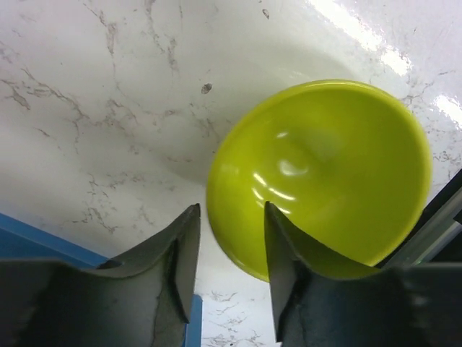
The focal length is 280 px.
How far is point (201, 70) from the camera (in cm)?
16.5
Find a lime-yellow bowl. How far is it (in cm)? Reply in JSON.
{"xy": [333, 151], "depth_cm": 16.6}
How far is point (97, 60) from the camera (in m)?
0.159
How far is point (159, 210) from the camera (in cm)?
19.9
